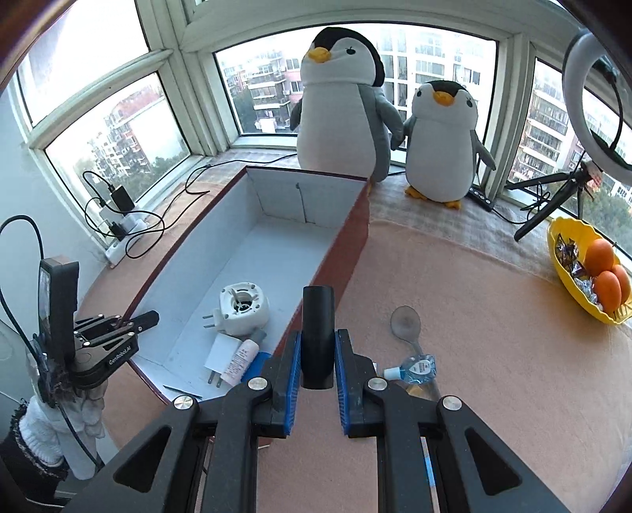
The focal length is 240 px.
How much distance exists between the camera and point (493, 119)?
0.895ft

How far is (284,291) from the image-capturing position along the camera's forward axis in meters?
0.319

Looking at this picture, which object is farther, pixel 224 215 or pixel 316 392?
pixel 224 215

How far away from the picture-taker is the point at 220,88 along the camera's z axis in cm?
47.7

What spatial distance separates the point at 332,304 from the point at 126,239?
54.0cm

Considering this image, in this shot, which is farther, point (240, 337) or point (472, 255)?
point (472, 255)

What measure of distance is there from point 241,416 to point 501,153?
48.3 centimetres

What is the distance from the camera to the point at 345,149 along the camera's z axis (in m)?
0.369

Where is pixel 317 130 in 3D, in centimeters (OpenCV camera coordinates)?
(0.1, -24.4, 36.4)

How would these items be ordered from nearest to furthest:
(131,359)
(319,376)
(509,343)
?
(319,376) < (131,359) < (509,343)

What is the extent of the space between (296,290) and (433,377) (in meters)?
0.198

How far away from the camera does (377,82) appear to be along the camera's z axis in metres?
0.291

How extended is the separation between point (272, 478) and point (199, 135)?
775 mm

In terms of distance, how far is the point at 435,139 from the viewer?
0.973 feet

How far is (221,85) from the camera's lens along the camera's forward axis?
47.4 cm

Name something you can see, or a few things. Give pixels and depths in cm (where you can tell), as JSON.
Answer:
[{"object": "worktop", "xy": [474, 355], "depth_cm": 23.4}, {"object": "white cap", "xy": [392, 373], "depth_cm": 23.2}, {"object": "clear plastic spoon", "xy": [407, 324]}, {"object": "yellow bowl", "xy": [573, 288]}]

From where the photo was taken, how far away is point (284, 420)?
0.065 m

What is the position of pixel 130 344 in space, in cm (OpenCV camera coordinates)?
(-17.9, 6.7, 17.8)
